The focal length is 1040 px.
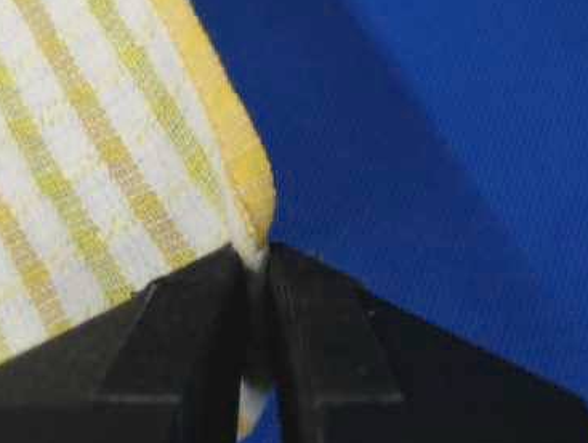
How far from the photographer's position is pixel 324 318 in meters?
0.113

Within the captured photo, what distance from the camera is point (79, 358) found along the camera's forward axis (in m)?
0.098

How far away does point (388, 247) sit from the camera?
21.4 centimetres

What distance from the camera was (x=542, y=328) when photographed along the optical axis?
211 mm

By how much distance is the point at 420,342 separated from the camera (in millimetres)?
104

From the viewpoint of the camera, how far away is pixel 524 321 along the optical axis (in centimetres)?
21.1

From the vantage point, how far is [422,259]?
214mm
